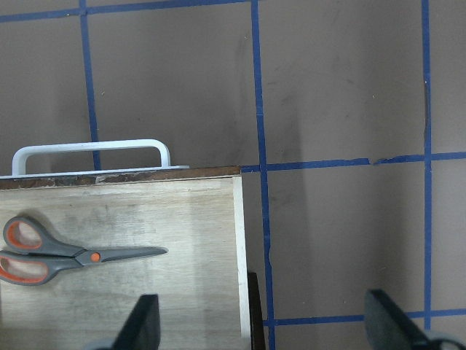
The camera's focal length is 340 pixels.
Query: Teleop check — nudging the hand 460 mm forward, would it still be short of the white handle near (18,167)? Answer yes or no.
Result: no
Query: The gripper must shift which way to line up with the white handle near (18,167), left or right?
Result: left
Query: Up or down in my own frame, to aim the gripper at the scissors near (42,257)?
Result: down
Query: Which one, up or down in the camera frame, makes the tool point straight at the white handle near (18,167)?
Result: up
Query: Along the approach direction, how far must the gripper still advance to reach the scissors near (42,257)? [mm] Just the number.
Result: 221
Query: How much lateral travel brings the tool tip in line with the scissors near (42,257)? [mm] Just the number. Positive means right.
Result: -235
